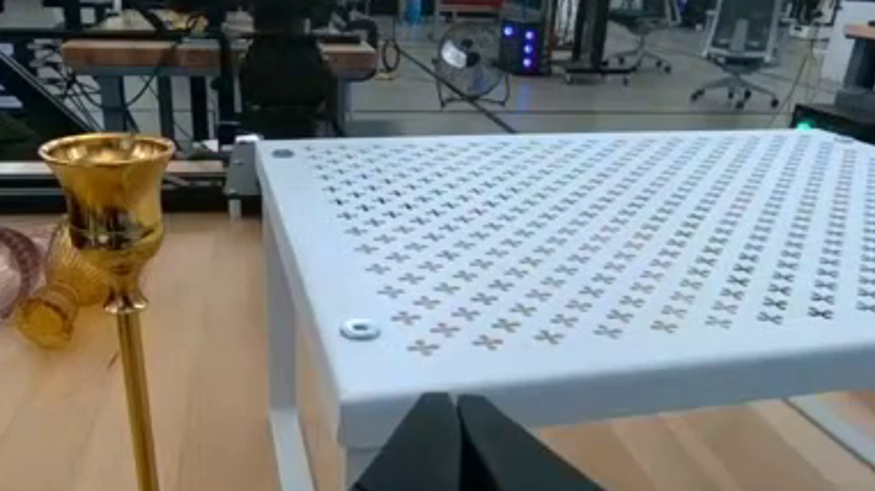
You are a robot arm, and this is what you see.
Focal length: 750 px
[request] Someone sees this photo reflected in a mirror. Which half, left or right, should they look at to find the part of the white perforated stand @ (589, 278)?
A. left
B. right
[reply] A.
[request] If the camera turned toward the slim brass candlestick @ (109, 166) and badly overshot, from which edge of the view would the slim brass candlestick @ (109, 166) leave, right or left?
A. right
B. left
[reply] A.
